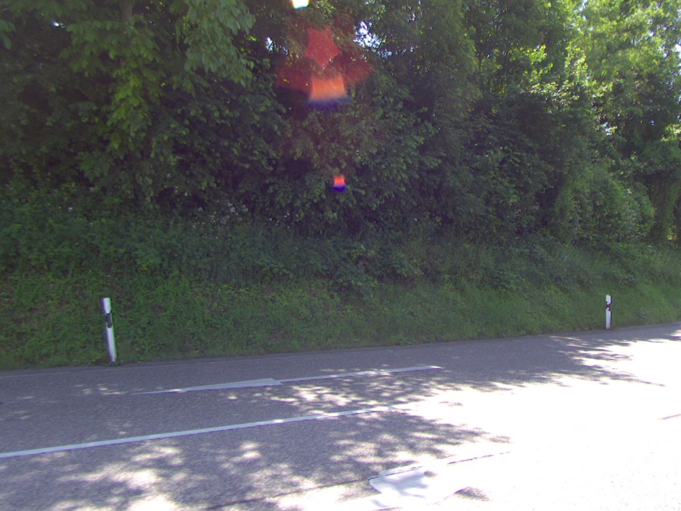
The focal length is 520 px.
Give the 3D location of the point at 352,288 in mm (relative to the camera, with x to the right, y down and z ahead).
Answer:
(322, 791, 13083)

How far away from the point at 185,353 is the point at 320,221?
7303 mm

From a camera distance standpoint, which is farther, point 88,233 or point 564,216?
point 564,216

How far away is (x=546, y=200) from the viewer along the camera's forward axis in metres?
20.8

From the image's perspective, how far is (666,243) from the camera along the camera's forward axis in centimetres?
3006

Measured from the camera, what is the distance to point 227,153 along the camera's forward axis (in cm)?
1453

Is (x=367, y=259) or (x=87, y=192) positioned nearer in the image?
(x=87, y=192)

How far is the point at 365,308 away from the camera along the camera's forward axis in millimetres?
12633

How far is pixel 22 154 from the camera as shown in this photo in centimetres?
1257

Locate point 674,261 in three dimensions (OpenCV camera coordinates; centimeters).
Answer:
(1619, 28, 2500)

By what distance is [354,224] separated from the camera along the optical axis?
15510mm

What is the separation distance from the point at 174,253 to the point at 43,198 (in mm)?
2903

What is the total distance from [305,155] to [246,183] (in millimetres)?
2034

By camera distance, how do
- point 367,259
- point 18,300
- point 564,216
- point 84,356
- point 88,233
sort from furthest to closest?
point 564,216
point 367,259
point 88,233
point 18,300
point 84,356

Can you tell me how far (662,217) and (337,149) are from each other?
25356 mm

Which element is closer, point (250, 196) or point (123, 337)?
point (123, 337)

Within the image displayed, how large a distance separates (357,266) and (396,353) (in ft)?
13.9

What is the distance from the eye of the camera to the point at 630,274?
2106cm

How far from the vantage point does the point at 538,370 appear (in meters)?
7.76

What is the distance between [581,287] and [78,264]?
15.9 m

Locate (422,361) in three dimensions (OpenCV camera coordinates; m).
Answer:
(1.32, 1.63, 8.27)

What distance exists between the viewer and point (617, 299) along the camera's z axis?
61.2 feet

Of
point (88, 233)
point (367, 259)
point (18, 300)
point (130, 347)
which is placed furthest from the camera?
point (367, 259)
